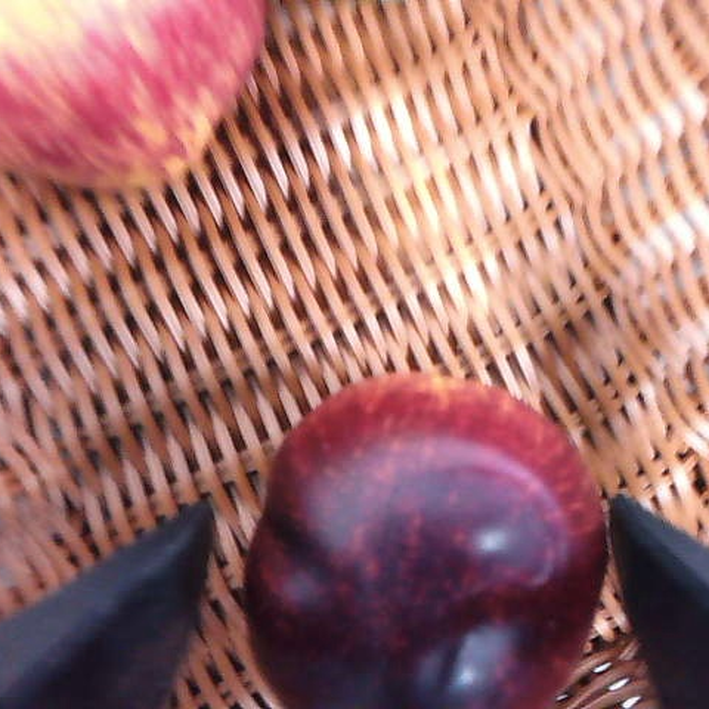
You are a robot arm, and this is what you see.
* **finger alignment to the apple:** Left: 5 centimeters, then up: 7 centimeters.
* **gripper tip distance to the plum:** 3 centimeters.
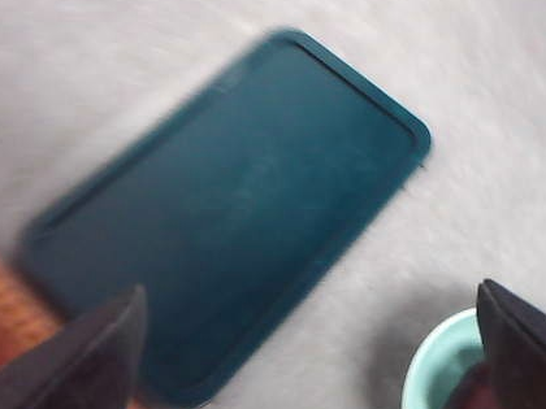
* **finger alignment to the bowl at pixel <421, 391>:** Right: 6 centimeters, then down: 19 centimeters.
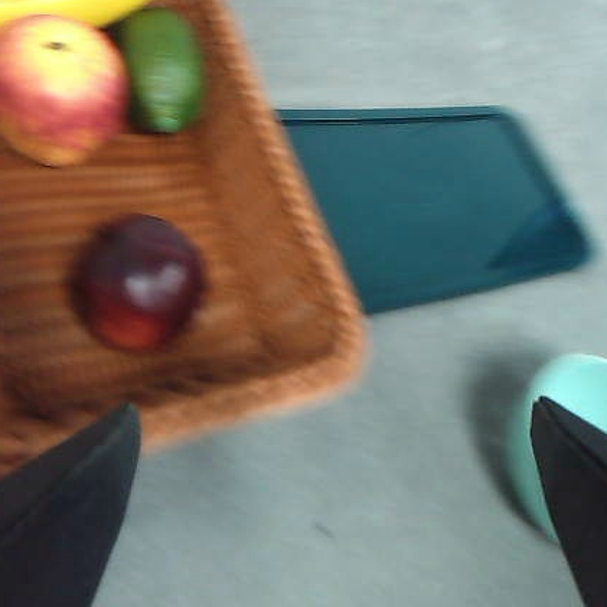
* **finger alignment to the green fruit:** Left: 10 centimeters, then up: 4 centimeters.
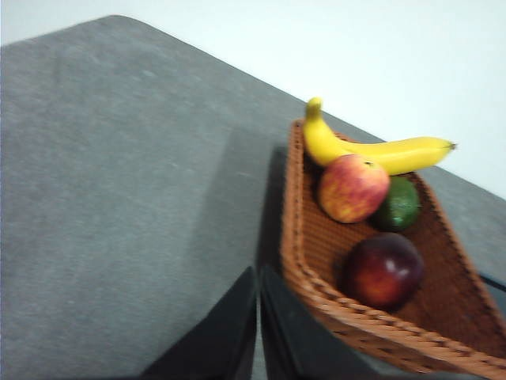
* **finger alignment to the brown woven wicker basket at pixel <332, 304>:** Right: 4 centimeters, then down: 7 centimeters.
